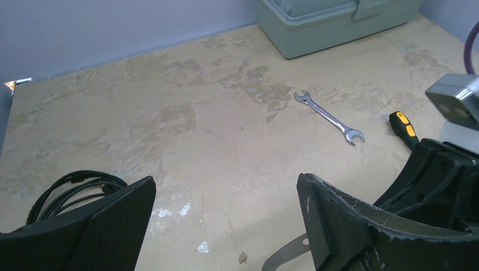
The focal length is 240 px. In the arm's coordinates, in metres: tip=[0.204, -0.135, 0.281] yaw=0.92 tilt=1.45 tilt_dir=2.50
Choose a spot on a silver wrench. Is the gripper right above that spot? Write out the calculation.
Silver wrench: pixel (349, 132)
Where the gripper would land: (245, 255)
Offset right in the image ≈ 0.209 m
Offset up in the image ≈ 0.217 m
Image right, in the arm's axes = (cos(yaw), sin(yaw)) = (cos(0.92), sin(0.92)) = (0.606, 0.796)
Image up, in the arm's axes = (-sin(yaw), cos(yaw)) = (-0.796, 0.606)
Move = offset right * image right + offset up * image up = 0.209 * (0.606, 0.796) + 0.217 * (-0.796, 0.606) = (-0.046, 0.298) m
New position = tip + move = (0.204, -0.135) + (-0.046, 0.298) = (0.158, 0.163) m
Distance to move = sqrt((-0.046)^2 + 0.298^2) = 0.302 m
Lined up (within 0.02 m)? 0.302 >= 0.02, so no
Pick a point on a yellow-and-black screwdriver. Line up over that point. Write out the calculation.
Yellow-and-black screwdriver: pixel (401, 125)
Where the gripper would land: (245, 255)
Offset right in the image ≈ 0.300 m
Offset up in the image ≈ 0.216 m
Image right, in the arm's axes = (cos(yaw), sin(yaw)) = (cos(0.92), sin(0.92)) = (0.606, 0.796)
Image up, in the arm's axes = (-sin(yaw), cos(yaw)) = (-0.796, 0.606)
Move = offset right * image right + offset up * image up = 0.300 * (0.606, 0.796) + 0.216 * (-0.796, 0.606) = (0.010, 0.370) m
New position = tip + move = (0.204, -0.135) + (0.010, 0.370) = (0.214, 0.235) m
Distance to move = sqrt(0.010^2 + 0.370^2) = 0.370 m
Lined up already (within 0.02 m)? 0.370 >= 0.02, so no
